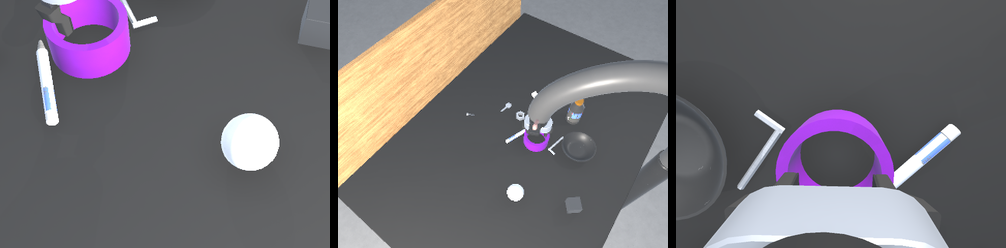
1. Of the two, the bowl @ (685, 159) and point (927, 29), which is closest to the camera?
point (927, 29)
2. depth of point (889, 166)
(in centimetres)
16.6
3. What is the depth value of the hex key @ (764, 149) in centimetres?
21.1
